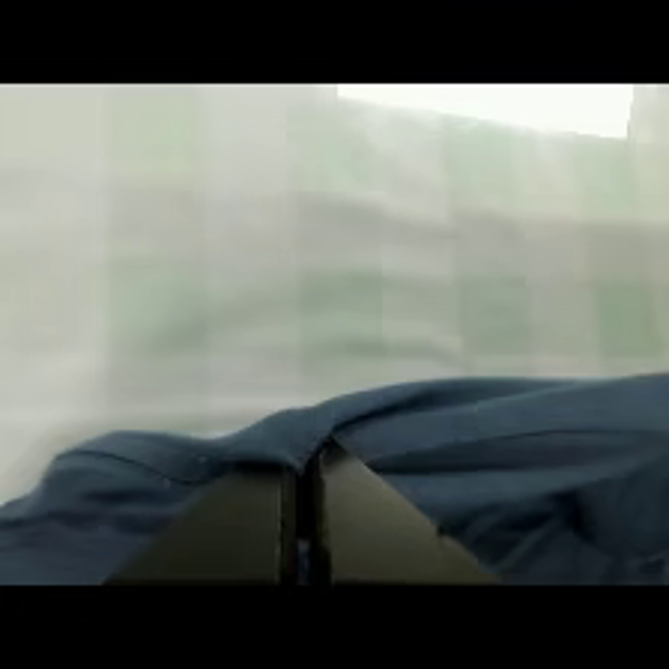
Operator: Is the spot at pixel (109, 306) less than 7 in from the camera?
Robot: no
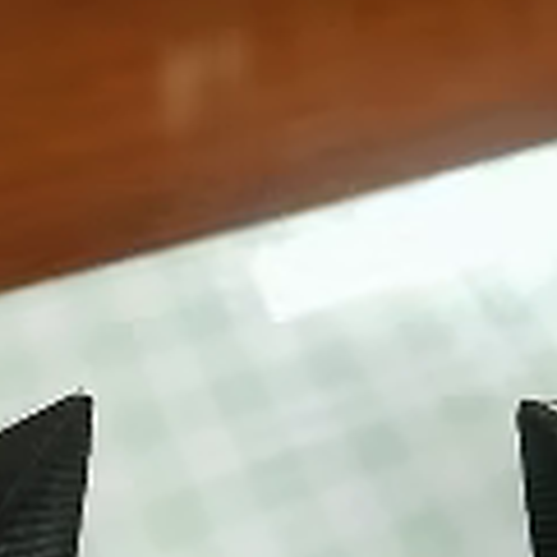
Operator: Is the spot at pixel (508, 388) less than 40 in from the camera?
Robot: yes
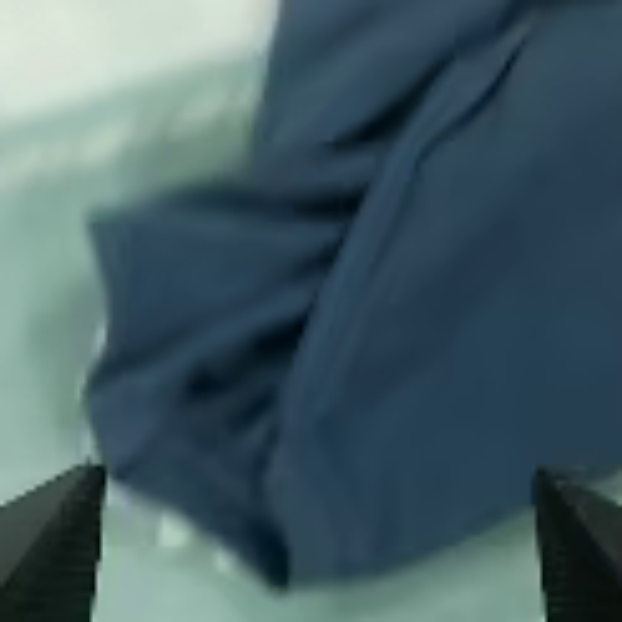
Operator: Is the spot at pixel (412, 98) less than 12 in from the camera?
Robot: no
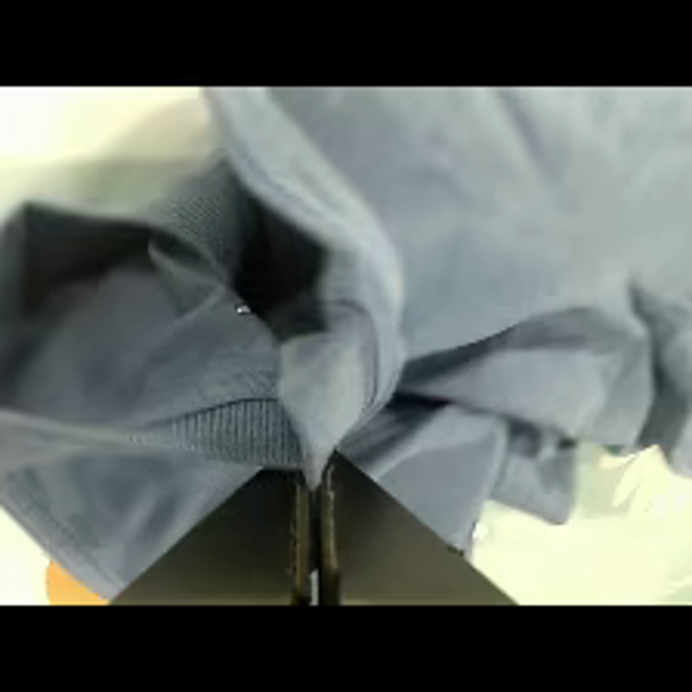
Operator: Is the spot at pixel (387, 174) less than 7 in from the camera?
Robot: no
